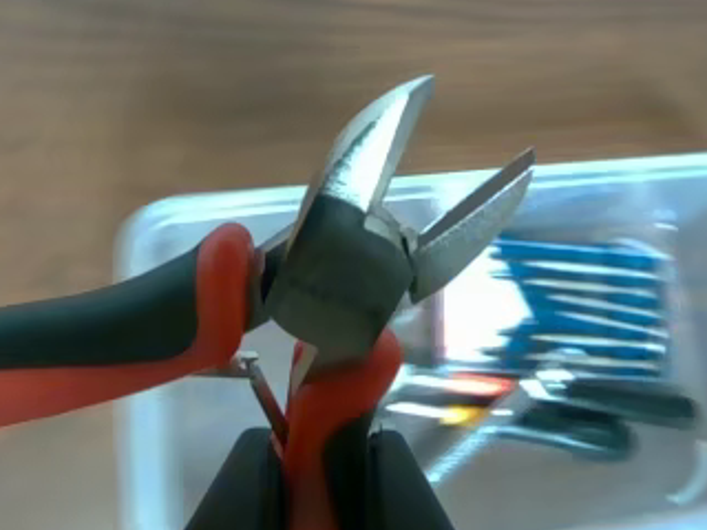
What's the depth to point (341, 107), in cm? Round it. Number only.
41
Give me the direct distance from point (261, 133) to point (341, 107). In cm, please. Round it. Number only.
5
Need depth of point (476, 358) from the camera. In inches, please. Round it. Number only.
15
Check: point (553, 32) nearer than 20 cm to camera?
no
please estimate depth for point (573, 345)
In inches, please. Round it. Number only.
15
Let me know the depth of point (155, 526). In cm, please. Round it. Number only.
26
